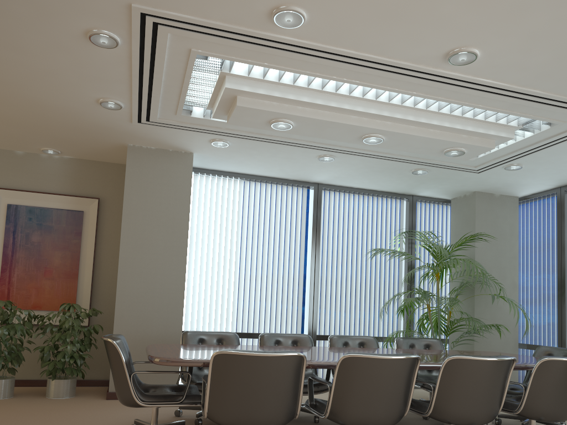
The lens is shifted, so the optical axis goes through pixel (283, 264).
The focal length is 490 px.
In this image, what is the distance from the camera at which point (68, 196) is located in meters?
6.51

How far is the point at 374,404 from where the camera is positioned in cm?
341

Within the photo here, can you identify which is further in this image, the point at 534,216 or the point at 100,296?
the point at 534,216

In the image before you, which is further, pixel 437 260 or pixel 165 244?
pixel 437 260

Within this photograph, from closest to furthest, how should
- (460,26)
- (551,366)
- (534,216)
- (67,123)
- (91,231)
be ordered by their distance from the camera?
1. (460,26)
2. (551,366)
3. (67,123)
4. (91,231)
5. (534,216)

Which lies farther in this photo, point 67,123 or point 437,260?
point 437,260

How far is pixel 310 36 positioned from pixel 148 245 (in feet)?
11.1

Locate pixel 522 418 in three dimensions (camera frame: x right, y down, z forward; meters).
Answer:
(2.54, 1.64, 5.18)

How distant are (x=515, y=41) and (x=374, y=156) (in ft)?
8.55

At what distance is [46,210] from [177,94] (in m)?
3.03

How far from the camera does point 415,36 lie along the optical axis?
335 cm

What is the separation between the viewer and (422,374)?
5.89 m

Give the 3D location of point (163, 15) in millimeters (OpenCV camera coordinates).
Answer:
(-794, -1643, 3218)

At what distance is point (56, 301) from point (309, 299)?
135 inches

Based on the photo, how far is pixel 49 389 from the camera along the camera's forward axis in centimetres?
560

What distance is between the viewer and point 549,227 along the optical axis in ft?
23.8

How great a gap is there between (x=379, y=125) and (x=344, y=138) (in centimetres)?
40

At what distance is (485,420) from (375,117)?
2.76 metres

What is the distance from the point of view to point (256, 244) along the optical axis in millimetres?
7096

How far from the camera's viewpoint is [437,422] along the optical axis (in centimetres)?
524

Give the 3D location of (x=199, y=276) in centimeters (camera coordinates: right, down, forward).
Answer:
(-119, 17, 686)

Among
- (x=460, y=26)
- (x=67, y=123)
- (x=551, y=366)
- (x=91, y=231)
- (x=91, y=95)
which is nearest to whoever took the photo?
(x=460, y=26)

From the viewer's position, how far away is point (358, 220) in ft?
24.9
